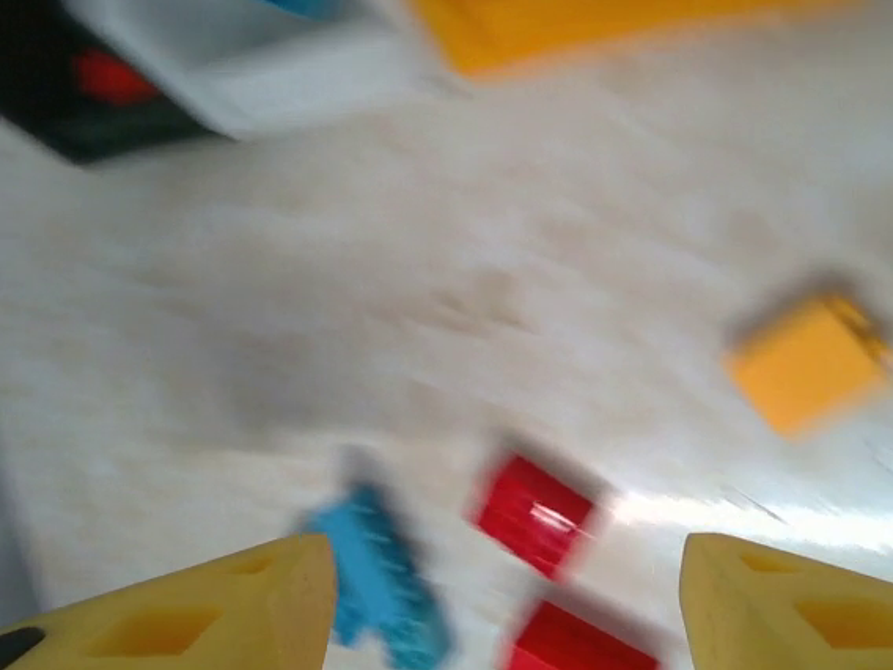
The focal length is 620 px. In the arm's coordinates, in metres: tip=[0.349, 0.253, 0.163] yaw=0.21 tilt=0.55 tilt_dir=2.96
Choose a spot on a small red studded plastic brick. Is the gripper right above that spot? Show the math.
Small red studded plastic brick: pixel (563, 658)
Spot straight below the gripper: (714, 337)
Error right in the picture ≈ -0.046 m
Error up in the picture ≈ -0.139 m
Picture right, in the arm's axes = (cos(yaw), sin(yaw)) = (cos(0.21), sin(0.21)) = (0.978, 0.208)
Picture up, in the arm's axes = (-sin(yaw), cos(yaw)) = (-0.208, 0.978)
Move = error right * picture right + error up * picture up = -0.046 * (0.978, 0.208) + (-0.139) * (-0.208, 0.978) = (-0.016, -0.146) m
Target = tip + move = (0.349, 0.253) + (-0.016, -0.146) = (0.333, 0.107) m
Length of the move = sqrt((-0.016)^2 + (-0.146)^2) = 0.147 m
Lined up (within 0.02 m)? 0.147 >= 0.02, so no
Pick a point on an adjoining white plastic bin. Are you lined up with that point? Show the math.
Adjoining white plastic bin: pixel (253, 68)
Spot straight below the gripper: (714, 337)
Error right in the picture ≈ -0.166 m
Error up in the picture ≈ 0.097 m
Picture right, in the arm's axes = (cos(yaw), sin(yaw)) = (cos(0.21), sin(0.21)) = (0.978, 0.208)
Picture up, in the arm's axes = (-sin(yaw), cos(yaw)) = (-0.208, 0.978)
Move = error right * picture right + error up * picture up = -0.166 * (0.978, 0.208) + 0.097 * (-0.208, 0.978) = (-0.183, 0.060) m
Target = tip + move = (0.349, 0.253) + (-0.183, 0.060) = (0.166, 0.313) m
Length of the move = sqrt((-0.183)^2 + 0.060^2) = 0.193 m
Lined up (within 0.02 m)? 0.193 >= 0.02, so no
